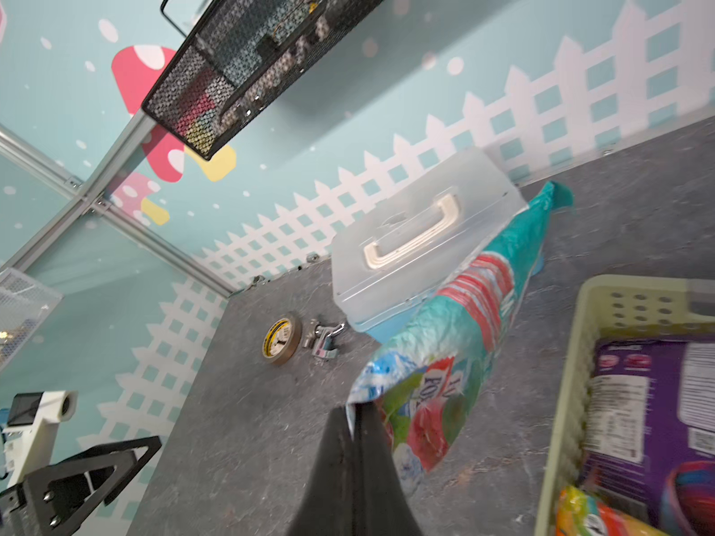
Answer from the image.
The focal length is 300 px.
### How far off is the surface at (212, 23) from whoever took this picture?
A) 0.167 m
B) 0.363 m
B)

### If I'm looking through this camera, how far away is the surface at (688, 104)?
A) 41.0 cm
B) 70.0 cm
A)

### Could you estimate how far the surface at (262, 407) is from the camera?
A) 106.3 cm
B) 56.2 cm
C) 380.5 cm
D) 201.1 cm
B)

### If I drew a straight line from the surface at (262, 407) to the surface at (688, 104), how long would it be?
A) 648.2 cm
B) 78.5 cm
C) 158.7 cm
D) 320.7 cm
B)

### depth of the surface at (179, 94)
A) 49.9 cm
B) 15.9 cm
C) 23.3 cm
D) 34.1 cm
D)

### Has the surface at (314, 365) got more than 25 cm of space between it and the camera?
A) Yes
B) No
A)

